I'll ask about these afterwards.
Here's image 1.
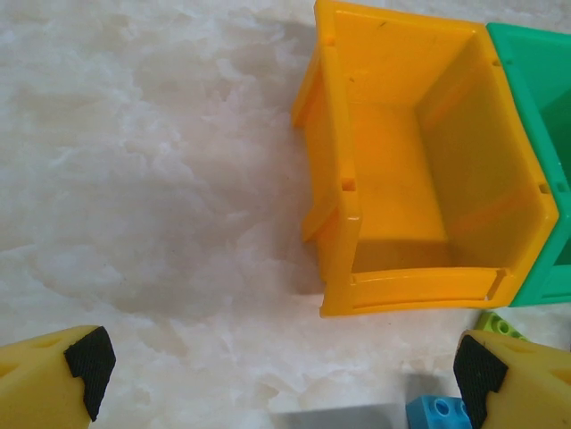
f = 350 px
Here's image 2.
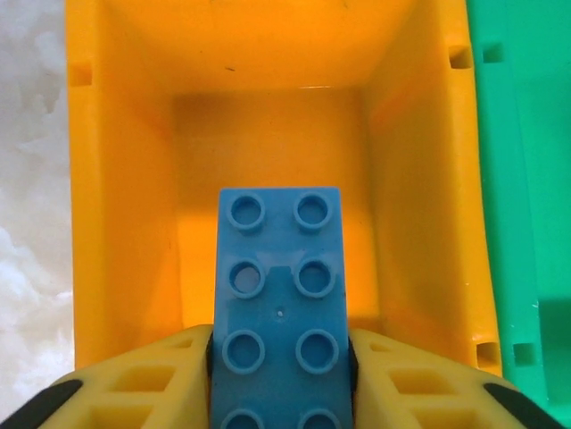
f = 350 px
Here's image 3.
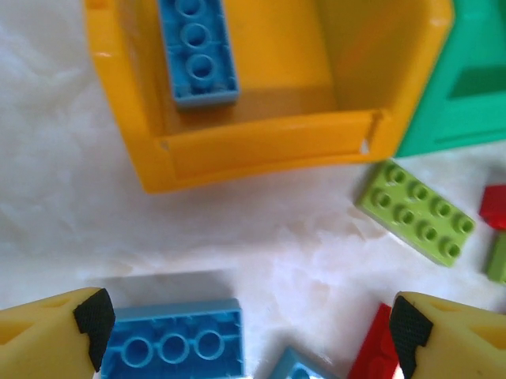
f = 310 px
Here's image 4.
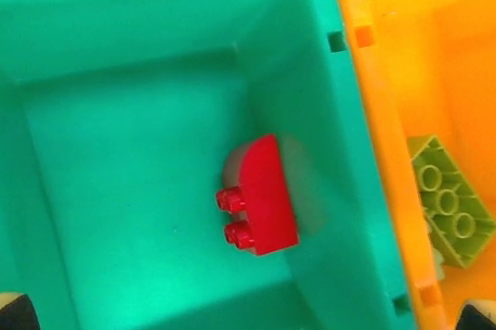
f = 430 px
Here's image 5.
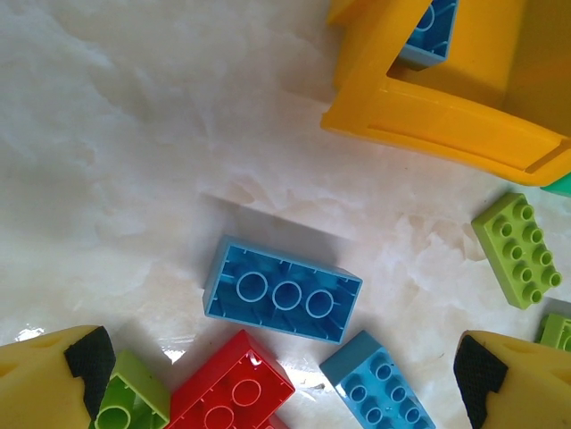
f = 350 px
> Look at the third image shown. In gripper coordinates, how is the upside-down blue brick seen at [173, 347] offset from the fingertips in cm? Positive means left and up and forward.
[+3.5, -5.6, +2.7]
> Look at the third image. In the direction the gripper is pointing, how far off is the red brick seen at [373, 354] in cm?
4.0
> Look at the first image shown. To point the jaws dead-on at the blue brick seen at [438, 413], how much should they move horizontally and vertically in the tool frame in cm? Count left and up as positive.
[-8.6, -10.8]
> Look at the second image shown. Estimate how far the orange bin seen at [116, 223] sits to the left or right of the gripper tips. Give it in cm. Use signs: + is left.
+5.2
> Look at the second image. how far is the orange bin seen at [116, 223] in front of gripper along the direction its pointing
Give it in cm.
2.8
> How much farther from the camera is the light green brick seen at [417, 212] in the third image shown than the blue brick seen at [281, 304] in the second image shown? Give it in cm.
9.2
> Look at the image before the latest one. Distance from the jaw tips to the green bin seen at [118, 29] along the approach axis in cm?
8.6
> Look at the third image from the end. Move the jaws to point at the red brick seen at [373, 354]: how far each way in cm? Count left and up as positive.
[-6.6, -7.7]
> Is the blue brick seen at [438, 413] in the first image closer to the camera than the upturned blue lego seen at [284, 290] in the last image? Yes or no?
no
